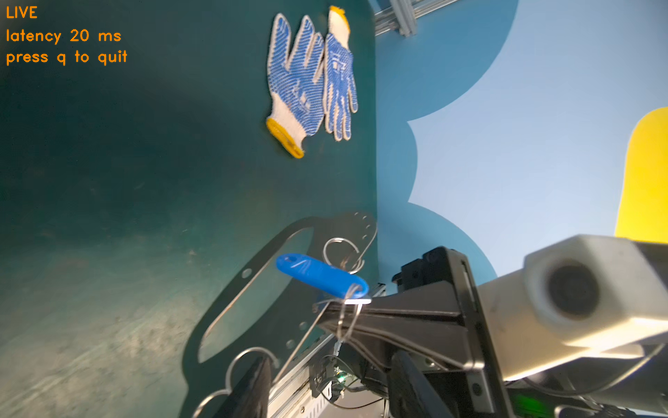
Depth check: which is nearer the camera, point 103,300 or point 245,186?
point 103,300

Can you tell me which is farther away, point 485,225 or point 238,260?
point 485,225

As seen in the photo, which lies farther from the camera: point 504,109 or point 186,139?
point 504,109

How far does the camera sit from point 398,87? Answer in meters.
approx. 0.655m

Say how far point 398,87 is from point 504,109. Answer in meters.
approx. 0.264m

